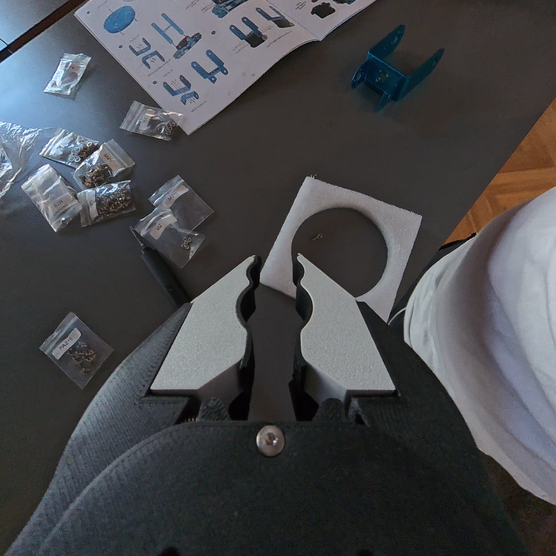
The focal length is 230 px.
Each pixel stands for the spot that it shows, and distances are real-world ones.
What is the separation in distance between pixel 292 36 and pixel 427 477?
0.407 metres

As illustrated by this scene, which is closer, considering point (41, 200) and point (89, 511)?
point (89, 511)

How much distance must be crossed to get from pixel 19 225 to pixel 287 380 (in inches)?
12.76

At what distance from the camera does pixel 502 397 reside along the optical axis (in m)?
0.207

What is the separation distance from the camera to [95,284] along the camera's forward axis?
23.0 cm

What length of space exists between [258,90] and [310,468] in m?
0.351

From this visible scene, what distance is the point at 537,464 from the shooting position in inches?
7.61

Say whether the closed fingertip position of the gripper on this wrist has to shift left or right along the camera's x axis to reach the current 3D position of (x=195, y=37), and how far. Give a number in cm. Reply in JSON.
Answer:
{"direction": "left", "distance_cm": 10.3}

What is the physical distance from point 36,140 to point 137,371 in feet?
1.215

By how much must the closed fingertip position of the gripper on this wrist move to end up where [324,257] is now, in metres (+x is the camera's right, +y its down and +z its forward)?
(0.045, -0.005, 0.072)

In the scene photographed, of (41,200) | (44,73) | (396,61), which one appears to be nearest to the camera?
(41,200)

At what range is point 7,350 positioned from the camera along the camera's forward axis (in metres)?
0.219

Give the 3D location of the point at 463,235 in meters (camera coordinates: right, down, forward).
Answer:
(1.006, -0.230, 1.266)

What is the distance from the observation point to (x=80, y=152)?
26.7cm

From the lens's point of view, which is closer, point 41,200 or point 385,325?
point 385,325

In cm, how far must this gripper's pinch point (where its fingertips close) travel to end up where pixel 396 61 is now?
30.7

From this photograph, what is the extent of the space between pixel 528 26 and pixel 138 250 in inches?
20.35

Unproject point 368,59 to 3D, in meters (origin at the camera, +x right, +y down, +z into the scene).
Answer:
(0.097, -0.234, 0.251)

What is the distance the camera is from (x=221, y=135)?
10.45 inches

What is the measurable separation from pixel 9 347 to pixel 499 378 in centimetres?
45.1

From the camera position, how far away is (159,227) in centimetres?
22.7

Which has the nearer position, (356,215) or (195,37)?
(356,215)

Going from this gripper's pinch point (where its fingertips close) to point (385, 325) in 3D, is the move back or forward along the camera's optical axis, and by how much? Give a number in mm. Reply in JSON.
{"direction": "back", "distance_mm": 69}

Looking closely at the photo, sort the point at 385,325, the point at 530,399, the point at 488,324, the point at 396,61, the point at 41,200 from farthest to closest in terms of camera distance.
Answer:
the point at 396,61 > the point at 41,200 > the point at 488,324 > the point at 530,399 > the point at 385,325

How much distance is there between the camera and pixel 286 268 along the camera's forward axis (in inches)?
8.43

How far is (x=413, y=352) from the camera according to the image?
0.074 meters

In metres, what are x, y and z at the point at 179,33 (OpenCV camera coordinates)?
(-0.126, -0.314, 0.300)
